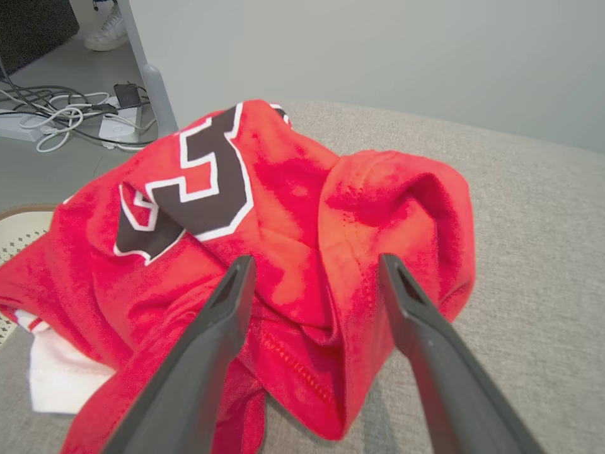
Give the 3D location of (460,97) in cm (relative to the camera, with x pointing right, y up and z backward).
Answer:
(24.8, 20.4, -46.3)

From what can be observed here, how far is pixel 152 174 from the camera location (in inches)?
5.02

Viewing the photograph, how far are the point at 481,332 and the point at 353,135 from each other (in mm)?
179

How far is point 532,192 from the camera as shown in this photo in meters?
0.215

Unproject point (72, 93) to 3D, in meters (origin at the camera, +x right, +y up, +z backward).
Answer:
(-0.724, 0.421, -0.982)

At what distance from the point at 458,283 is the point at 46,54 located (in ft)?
5.107

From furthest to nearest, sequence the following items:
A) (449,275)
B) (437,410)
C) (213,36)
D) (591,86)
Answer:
(213,36)
(591,86)
(449,275)
(437,410)

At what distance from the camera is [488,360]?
0.451 feet

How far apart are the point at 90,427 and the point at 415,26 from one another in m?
0.512

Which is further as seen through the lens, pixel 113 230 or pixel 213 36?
pixel 213 36

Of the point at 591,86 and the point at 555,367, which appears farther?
the point at 591,86

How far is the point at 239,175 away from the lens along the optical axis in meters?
0.120

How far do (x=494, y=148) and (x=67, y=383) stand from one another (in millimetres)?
320

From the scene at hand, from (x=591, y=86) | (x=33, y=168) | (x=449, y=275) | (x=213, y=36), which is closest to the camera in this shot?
(x=449, y=275)

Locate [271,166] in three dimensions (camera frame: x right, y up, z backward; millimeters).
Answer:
(-13, 25, -128)

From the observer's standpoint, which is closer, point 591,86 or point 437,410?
point 437,410

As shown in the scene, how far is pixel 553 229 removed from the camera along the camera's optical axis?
190mm

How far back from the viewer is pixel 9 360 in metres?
0.157

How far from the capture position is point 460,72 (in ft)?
1.433

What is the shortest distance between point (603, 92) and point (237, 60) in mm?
566

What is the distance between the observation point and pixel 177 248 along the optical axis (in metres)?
0.132

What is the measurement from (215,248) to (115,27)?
56.99 inches

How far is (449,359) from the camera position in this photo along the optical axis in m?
0.064
